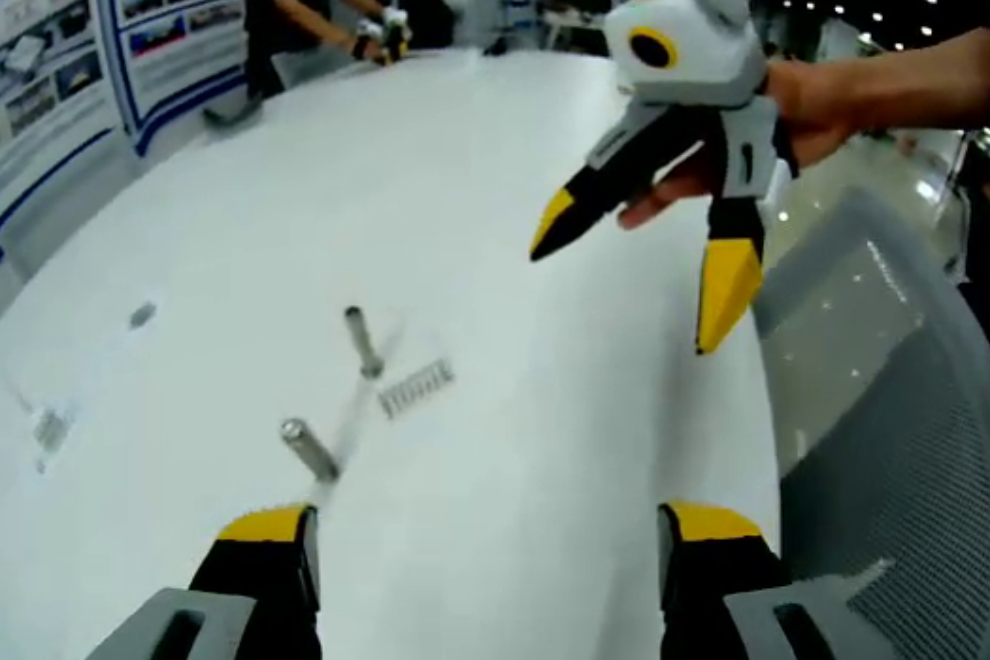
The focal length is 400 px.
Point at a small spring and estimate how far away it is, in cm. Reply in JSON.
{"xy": [434, 378], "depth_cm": 26.7}
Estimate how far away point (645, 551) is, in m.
0.181
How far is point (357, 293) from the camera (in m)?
0.329
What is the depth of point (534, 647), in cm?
14.9
